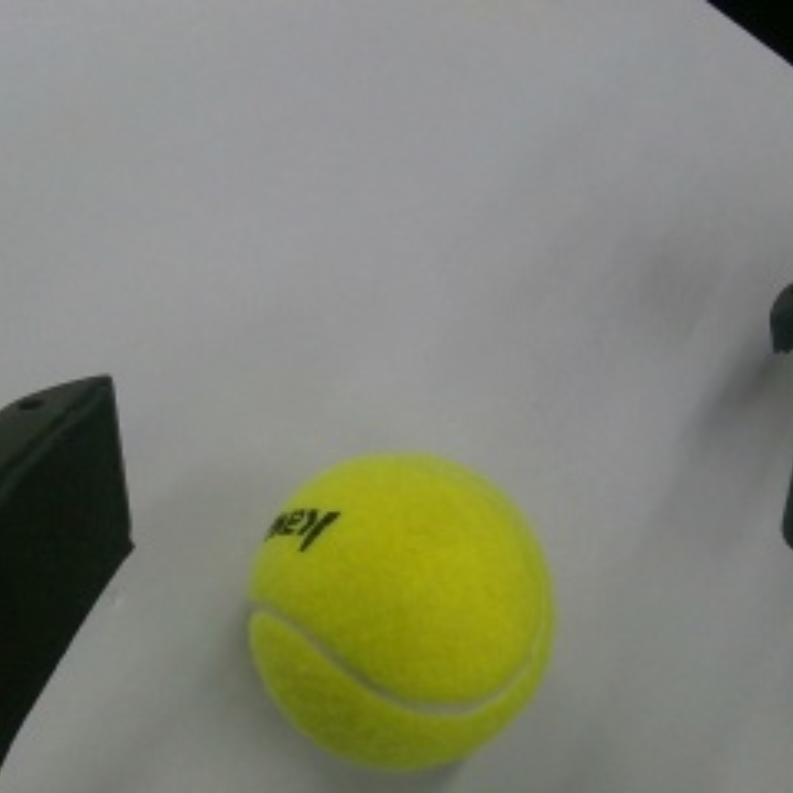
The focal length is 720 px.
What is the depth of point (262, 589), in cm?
14.3
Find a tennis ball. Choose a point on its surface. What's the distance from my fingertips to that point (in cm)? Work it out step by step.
Where the fingertips would meet: pixel (441, 444), depth ≈ 11.4 cm
Tennis ball: pixel (401, 619), depth ≈ 12.7 cm
Forward = object depth − fingertip depth = 12.7 − 11.4 = 1.3 cm
Right of the fingertips ≈ -0.6 cm
Down from the fingertips ≈ 3.2 cm
Straight-line distance = √(forward² + right² + down²) = √(1.3² + (-0.6)² + 3.2²) = 3.5 cm
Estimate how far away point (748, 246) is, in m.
0.30
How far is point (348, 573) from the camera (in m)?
0.13
